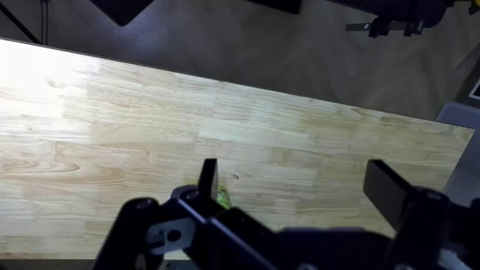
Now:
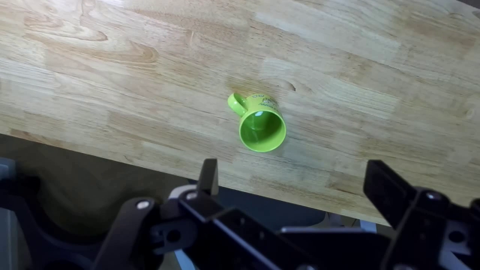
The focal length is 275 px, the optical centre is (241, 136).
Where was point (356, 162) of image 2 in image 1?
[295, 219]
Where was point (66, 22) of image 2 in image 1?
[42, 161]
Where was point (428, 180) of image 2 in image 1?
[352, 221]
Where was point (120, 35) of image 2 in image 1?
[91, 163]
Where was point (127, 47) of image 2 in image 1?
[97, 171]
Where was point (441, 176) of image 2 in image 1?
[360, 216]
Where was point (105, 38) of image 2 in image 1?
[78, 168]
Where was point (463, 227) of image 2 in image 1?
on the gripper
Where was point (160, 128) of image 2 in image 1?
hidden
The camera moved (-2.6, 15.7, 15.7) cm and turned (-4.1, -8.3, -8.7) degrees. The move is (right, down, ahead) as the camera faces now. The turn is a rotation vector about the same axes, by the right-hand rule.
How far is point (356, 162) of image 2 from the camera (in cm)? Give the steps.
In image 1: (295, 219)
Lens distortion: small
With the camera's turn undone = (295, 219) rotated by (4.1, 8.3, 8.7) degrees = (324, 211)
Disparity in y = 211 − 162 = 49 px
Pixels from centre = 211 − 136 = 75 px
Depth = (focal length × move down − pixels from centre × move ahead) ÷ disparity = (275 × 15.7 − 75 × 15.7) ÷ 49 = (4317.5 − 1177.5) ÷ 49 = 3140 ÷ 49 = 64.1 cm
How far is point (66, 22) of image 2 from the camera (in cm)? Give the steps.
In image 1: (42, 161)
Lens distortion: small
With the camera's turn undone = (42, 161) rotated by (4.1, 8.3, 8.7) degrees = (97, 115)
Disparity in y = 115 − 22 = 93 px
Pixels from centre = 115 − 136 = -21 px
Depth = (focal length × move down − pixels from centre × move ahead) ÷ disparity = (275 × 15.7 − (-21) × 15.7) ÷ 93 = (4317.5 − (-329.7)) ÷ 93 = 4647.2 ÷ 93 = 50.0 cm
